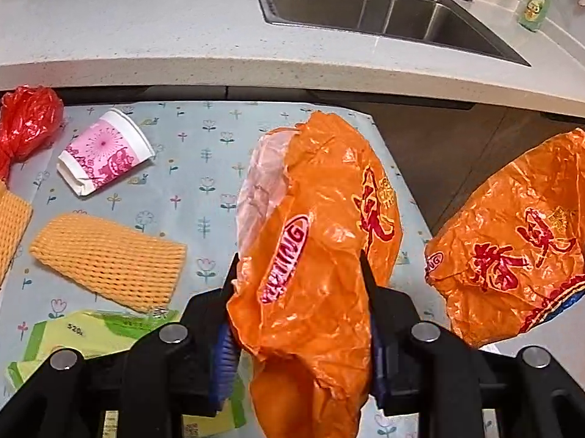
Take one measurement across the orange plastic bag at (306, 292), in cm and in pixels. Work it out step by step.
Physical size ≈ 3.4 cm
Opposite edges: (236, 277), (368, 306)
Size in the image = √((368 − 236)² + (306 − 277)²) = 135 px
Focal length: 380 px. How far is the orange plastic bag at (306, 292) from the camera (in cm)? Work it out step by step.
Distance = focal length × physical size / size in the image = 380 × 3.4 / 135 = 9.6 cm
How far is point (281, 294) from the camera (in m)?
0.086
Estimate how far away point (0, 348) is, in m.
0.205
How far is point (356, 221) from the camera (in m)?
0.104
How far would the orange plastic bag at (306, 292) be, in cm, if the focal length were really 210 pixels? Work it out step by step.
Distance = focal length × physical size / size in the image = 210 × 3.4 / 135 = 5.3 cm
